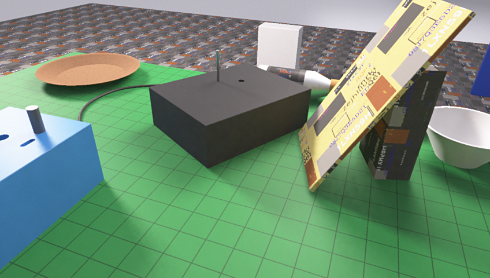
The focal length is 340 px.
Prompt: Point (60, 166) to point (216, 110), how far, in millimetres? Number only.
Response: 172

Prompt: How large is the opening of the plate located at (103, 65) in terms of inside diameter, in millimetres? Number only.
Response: 176

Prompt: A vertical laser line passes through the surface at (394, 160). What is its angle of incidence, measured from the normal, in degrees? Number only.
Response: 90

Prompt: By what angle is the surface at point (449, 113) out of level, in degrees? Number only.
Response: 59

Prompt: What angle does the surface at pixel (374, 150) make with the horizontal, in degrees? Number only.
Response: 90

